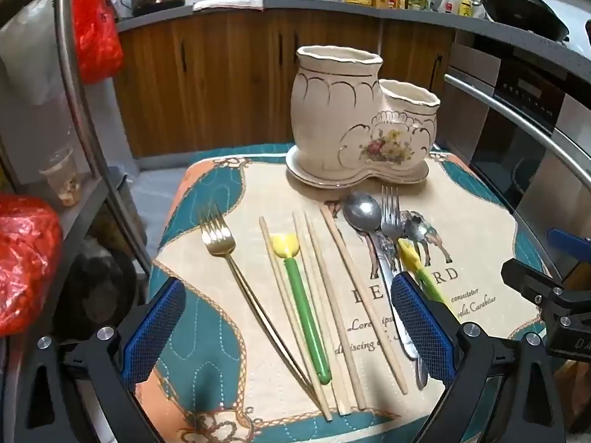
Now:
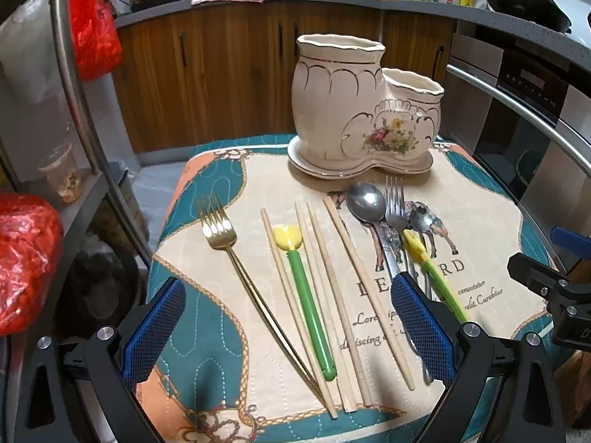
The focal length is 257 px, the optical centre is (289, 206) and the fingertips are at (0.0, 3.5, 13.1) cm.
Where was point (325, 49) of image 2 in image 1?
[324, 62]
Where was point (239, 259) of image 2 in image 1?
[238, 266]
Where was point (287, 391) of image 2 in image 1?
[284, 394]
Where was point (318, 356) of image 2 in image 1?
[314, 361]
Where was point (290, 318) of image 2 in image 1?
[287, 324]
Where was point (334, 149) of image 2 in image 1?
[331, 159]
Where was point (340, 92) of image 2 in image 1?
[338, 104]
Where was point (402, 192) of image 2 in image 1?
[398, 201]
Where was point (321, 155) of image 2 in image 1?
[319, 165]
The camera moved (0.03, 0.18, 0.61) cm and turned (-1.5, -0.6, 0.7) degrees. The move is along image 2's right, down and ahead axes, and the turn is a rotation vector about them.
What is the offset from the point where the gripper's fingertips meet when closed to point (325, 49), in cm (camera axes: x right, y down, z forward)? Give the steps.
Match in image 1: (324, 62)
Lens distortion: too large to triangulate
Depth ≈ 18.3 cm
Right of the camera ≈ 2.9 cm
Down from the camera ≈ -13.0 cm
From the fingertips = (right, down, depth) − fingertips = (2.9, -13.0, 18.3) − (0.0, 3.5, 13.1) = (2.9, -16.5, 5.2) cm
Between the fingers? no
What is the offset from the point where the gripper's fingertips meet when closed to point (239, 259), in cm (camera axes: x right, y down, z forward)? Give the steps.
Match in image 1: (238, 266)
Lens distortion: small
Corrected for the turn = (238, 266) rotated by (1.5, 0.6, -0.7) degrees = (242, 259)
Parallax in x = 242 − 239 = 3 px, too small to triangulate
Depth ≈ 20.7 cm
Right of the camera ≈ -4.2 cm
Down from the camera ≈ 4.4 cm
From the fingertips = (right, down, depth) − fingertips = (-4.2, 4.4, 20.7) − (0.0, 3.5, 13.1) = (-4.2, 0.9, 7.6) cm
Between the fingers? no
